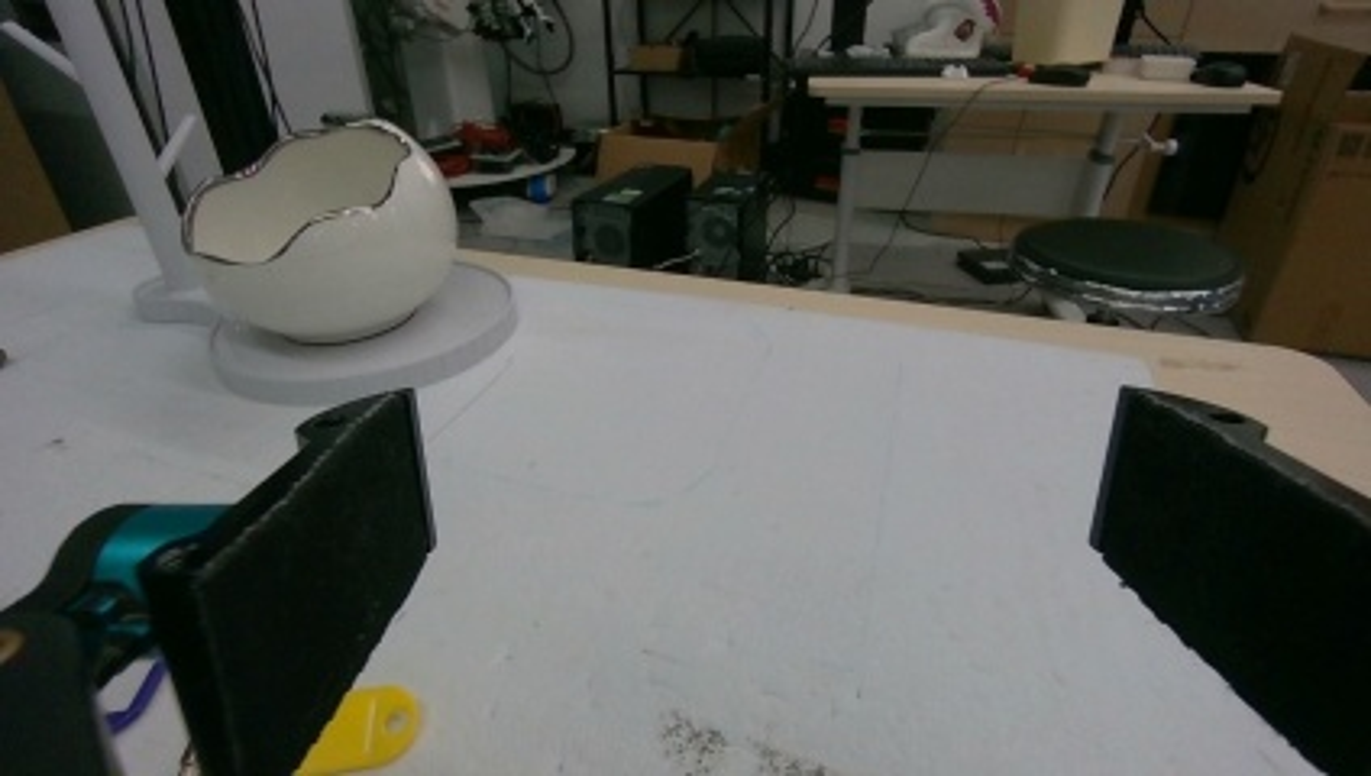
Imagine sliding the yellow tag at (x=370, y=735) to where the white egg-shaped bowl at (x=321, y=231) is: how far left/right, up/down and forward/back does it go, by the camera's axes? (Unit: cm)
left 8 cm, up 17 cm, forward 13 cm
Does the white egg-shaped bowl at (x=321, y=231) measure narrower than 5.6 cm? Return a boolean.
false
